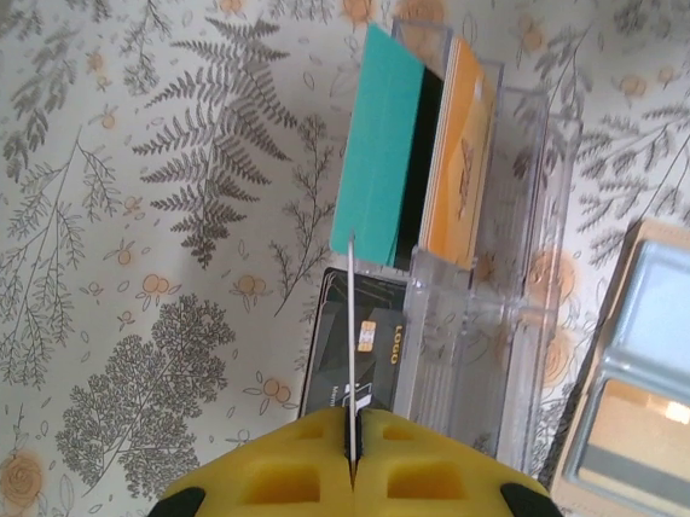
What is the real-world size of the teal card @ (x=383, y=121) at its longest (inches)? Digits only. 3.3
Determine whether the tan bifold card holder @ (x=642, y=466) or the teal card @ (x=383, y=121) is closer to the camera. teal card
